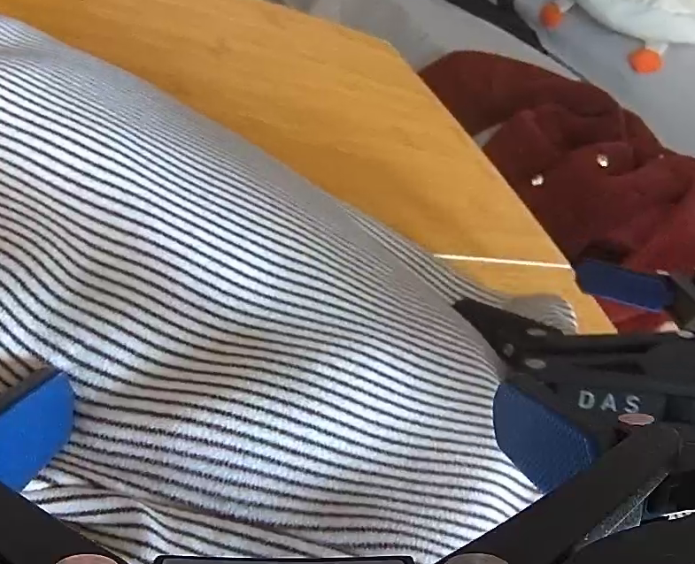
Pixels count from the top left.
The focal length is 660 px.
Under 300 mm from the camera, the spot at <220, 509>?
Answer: Yes
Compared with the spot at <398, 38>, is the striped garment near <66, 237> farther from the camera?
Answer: No
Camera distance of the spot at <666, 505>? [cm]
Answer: The spot at <666, 505> sits about 8.9 cm away.
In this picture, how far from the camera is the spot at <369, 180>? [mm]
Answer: It's about 353 mm away.
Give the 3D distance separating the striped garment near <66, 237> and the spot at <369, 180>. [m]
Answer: About 0.220 m, straight-line.
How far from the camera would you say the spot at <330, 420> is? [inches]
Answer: Depth: 6.4 in.
